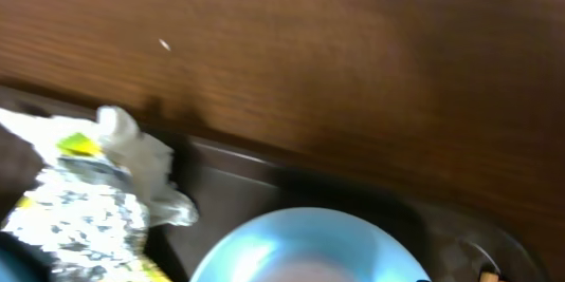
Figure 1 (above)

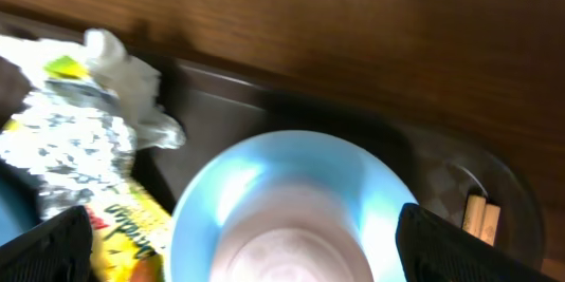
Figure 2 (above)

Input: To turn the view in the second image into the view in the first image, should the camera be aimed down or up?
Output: up
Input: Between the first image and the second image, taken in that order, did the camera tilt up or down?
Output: down
